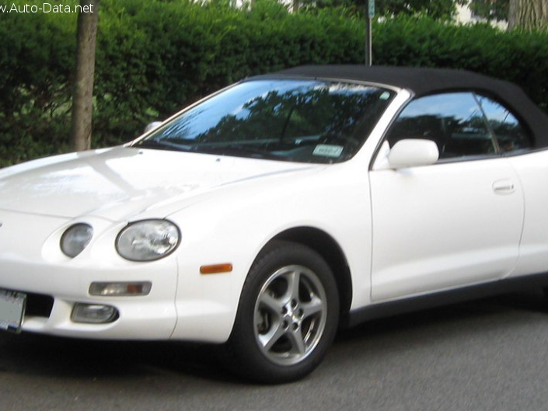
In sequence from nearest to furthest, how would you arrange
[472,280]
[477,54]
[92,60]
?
[472,280]
[92,60]
[477,54]

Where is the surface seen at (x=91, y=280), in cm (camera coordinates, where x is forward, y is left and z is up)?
(474, 74, -30)

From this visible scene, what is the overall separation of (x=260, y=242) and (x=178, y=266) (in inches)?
17.4

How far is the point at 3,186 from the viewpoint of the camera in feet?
18.4

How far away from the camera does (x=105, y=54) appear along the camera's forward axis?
11.0 m

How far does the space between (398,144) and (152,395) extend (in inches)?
67.3

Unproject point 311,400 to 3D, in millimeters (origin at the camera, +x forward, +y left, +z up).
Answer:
(5104, -163, -852)

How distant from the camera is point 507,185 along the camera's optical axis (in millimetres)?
6361

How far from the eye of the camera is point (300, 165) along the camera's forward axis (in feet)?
18.6

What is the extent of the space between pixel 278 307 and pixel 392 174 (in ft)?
3.26

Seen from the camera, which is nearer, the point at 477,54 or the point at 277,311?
the point at 277,311

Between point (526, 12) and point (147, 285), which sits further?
point (526, 12)

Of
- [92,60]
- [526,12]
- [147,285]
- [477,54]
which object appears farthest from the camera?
[526,12]

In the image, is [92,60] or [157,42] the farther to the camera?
[157,42]

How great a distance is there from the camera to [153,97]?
11464 millimetres

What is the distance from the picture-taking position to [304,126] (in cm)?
609

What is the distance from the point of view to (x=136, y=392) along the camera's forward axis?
513cm

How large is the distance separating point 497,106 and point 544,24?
35.9 ft

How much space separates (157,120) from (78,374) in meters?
6.65

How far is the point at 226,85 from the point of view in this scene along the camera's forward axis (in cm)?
1196

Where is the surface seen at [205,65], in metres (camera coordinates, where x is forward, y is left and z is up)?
(11.59, 0.68, 1.39)

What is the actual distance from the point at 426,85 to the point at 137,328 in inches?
91.2

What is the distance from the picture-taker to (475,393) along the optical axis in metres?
5.29
